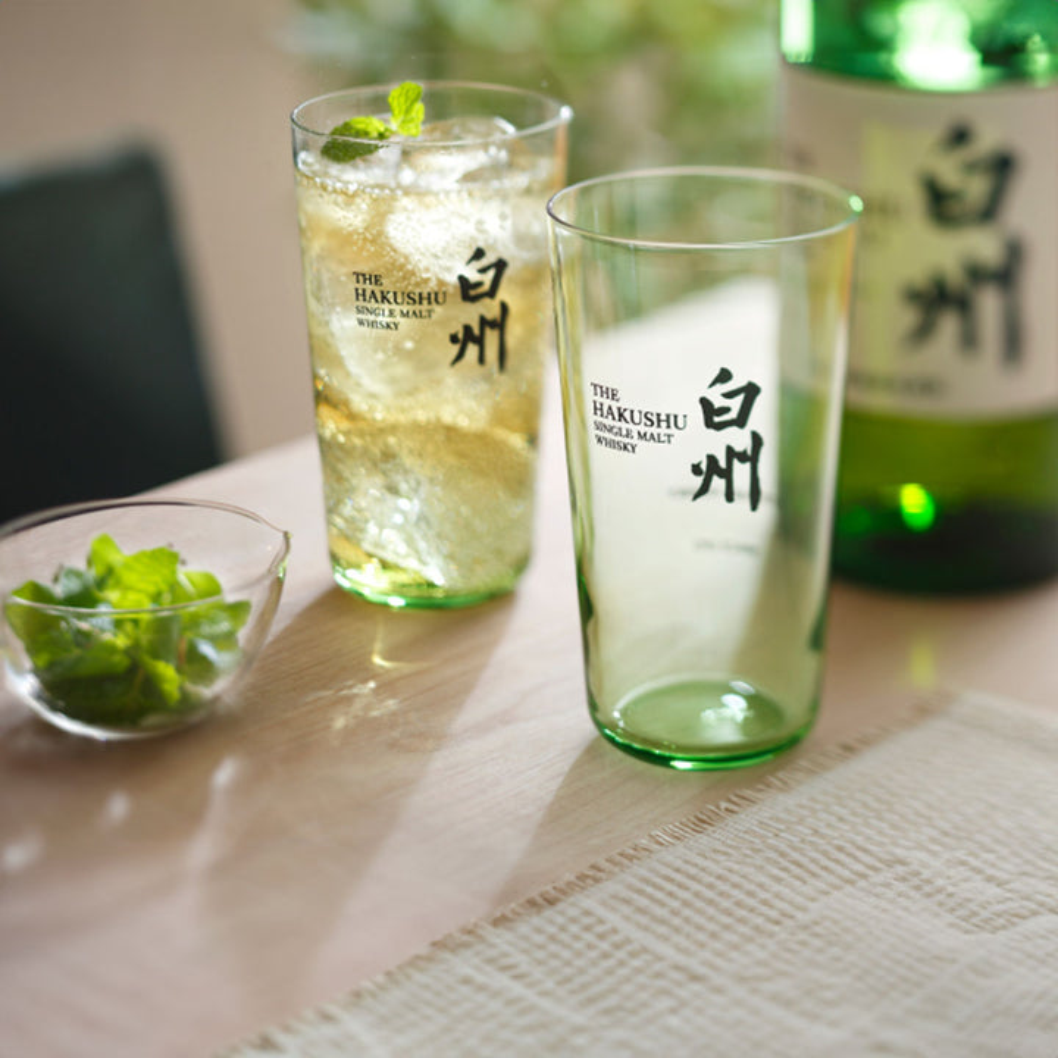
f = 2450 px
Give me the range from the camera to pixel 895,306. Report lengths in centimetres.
66.8 cm.

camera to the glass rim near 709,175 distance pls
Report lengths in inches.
24.8 in.

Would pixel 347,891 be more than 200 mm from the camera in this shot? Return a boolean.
True

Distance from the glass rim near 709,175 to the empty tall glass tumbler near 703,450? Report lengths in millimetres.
99 mm.

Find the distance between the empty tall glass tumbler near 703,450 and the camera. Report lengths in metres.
0.563 m.

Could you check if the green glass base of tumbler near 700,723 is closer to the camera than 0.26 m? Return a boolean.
False

